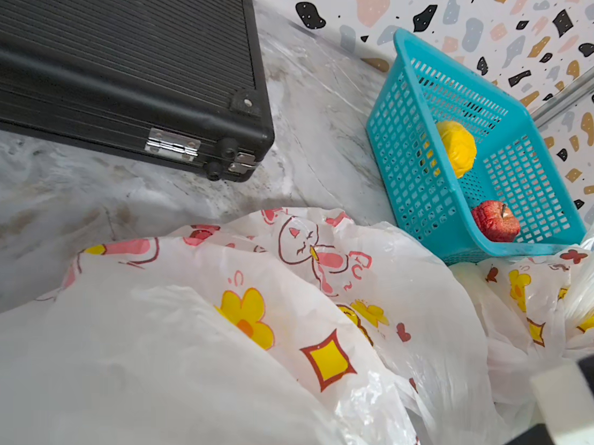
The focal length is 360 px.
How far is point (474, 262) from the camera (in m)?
0.383
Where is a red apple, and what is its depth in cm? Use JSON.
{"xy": [494, 217], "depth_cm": 48.9}
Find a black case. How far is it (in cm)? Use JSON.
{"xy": [83, 38], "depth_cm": 20.6}
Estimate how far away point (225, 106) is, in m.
0.254
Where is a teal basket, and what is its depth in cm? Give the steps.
Position in the image: (440, 208)
Endpoints: (395, 33), (507, 256)
Size in the image = √((507 − 395)² + (256 − 33)²) = 250 px
Physical size ≈ 24.5 cm
Distance from the camera = focal length × physical size ÷ size in the image = 360 × 24.5 ÷ 250 = 35.3 cm
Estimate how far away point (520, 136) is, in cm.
59.9
